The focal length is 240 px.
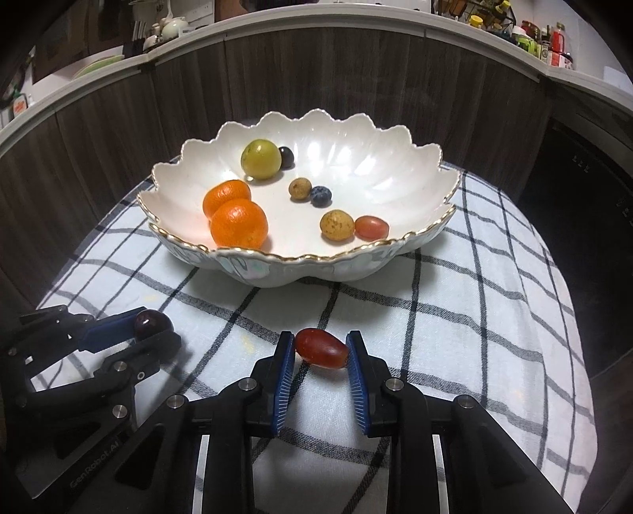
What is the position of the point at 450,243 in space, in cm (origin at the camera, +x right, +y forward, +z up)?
(12.3, 20.7, 2.8)

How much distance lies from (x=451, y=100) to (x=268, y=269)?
0.70 m

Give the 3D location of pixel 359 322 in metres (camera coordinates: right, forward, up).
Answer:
(0.026, 0.159, -0.033)

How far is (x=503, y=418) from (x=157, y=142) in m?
1.20

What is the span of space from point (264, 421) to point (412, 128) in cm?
74.3

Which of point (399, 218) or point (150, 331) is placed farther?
point (399, 218)

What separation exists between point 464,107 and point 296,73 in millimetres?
483

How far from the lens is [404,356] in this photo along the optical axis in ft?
0.46

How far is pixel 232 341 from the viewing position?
0.486 feet

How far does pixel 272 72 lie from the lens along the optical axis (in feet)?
1.74

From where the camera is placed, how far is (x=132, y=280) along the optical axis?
0.18 metres

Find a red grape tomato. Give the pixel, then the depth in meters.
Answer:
(321, 349), 0.111 meters

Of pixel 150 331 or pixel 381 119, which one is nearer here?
pixel 150 331

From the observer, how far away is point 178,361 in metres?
0.14

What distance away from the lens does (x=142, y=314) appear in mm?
117

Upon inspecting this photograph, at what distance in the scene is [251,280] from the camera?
133 mm

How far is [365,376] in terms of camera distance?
0.08 meters

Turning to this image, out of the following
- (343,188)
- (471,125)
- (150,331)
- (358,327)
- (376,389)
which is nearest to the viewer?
(376,389)
